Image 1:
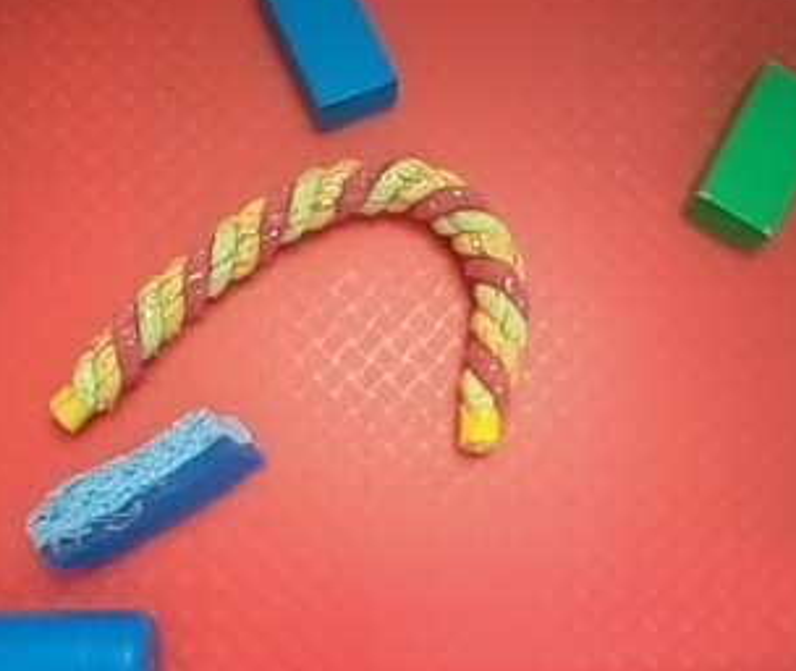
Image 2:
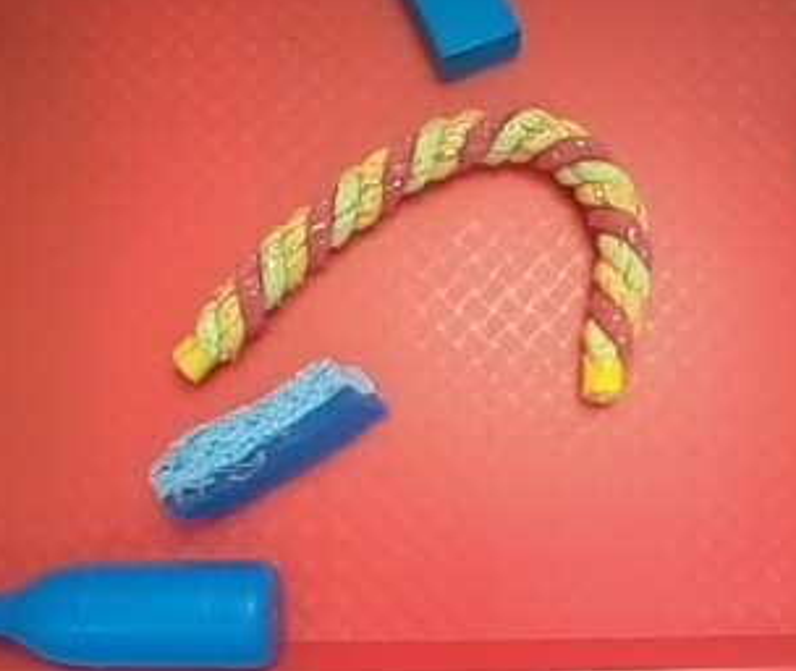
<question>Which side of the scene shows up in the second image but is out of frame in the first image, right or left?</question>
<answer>Left</answer>
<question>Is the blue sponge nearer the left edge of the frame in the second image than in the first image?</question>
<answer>No</answer>
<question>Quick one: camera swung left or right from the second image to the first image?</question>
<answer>Right</answer>
